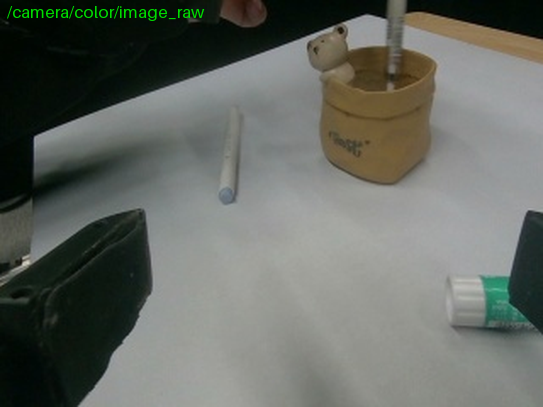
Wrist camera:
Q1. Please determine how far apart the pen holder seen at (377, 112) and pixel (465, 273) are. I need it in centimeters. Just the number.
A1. 11.1

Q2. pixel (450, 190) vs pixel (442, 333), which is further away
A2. pixel (450, 190)

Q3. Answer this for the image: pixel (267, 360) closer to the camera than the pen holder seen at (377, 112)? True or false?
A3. true

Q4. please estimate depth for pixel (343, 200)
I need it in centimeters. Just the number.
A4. 27.0

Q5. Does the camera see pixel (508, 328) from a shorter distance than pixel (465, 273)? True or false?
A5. true

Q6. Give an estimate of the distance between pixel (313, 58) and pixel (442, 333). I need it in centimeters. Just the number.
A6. 18.5

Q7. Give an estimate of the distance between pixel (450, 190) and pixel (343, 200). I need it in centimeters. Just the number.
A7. 7.6

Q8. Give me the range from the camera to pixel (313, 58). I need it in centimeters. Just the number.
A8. 24.6

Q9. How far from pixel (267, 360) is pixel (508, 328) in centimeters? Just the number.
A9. 12.0

